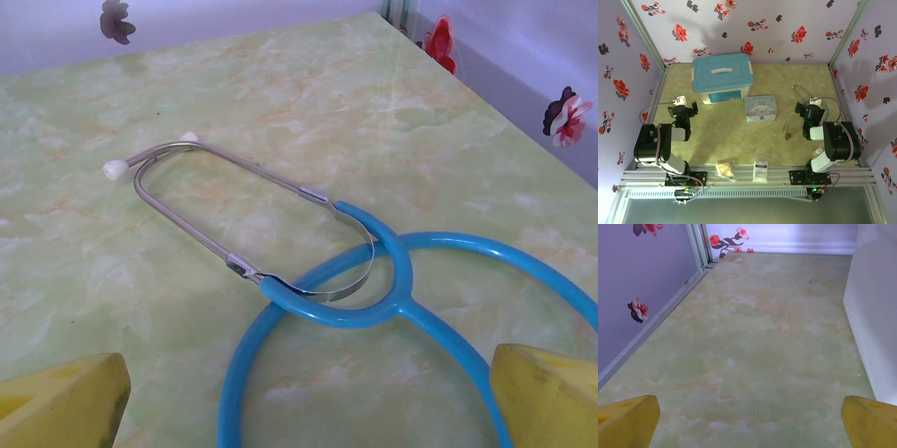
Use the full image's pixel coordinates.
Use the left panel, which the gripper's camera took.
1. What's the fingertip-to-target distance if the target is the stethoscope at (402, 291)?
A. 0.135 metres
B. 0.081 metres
B
